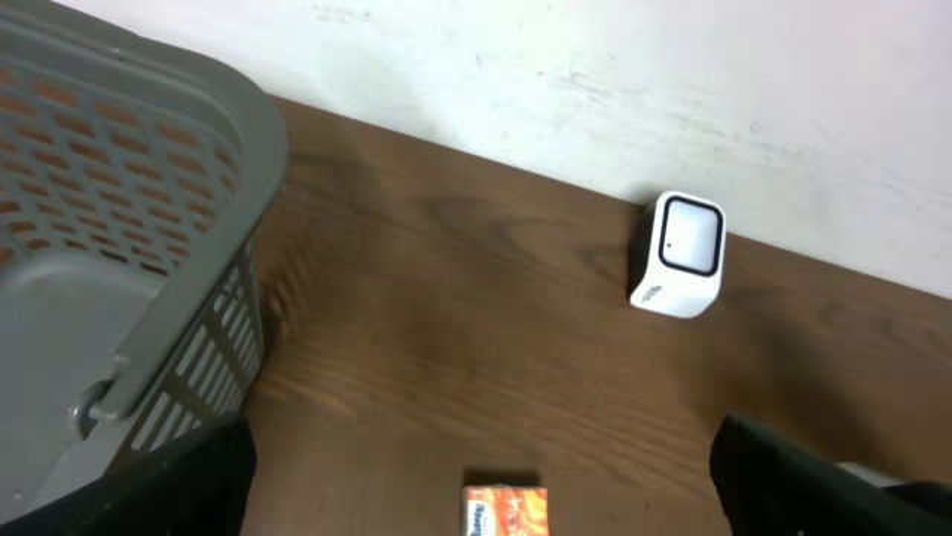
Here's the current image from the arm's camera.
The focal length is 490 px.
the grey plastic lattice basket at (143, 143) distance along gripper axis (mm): 229
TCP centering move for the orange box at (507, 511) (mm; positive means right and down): (+24, +288)
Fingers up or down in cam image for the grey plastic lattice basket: up
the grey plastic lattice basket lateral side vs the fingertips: left
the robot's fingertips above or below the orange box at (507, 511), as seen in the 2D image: above
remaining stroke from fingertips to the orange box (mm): 202
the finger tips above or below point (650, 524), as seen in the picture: above
